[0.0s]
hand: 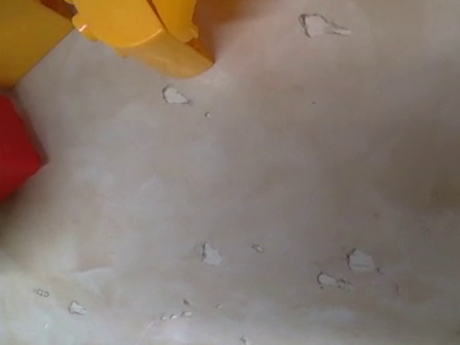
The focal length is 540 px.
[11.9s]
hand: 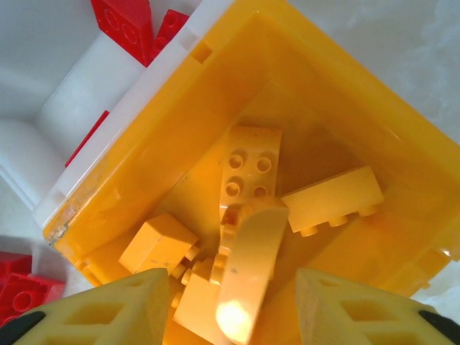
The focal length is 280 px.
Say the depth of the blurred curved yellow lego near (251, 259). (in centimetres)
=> I'd say 11.9 centimetres.
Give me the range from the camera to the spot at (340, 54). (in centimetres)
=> The depth is 10.1 centimetres.
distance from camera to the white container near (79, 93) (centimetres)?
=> I'd estimate 21.1 centimetres.
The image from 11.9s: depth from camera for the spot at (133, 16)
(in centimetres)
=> Close to 16.6 centimetres.
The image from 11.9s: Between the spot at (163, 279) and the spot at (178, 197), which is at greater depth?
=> Probably the spot at (178, 197).
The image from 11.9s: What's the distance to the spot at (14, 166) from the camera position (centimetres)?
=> Maybe 17.7 centimetres.
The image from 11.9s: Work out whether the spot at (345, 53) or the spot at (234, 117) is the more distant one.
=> The spot at (234, 117).
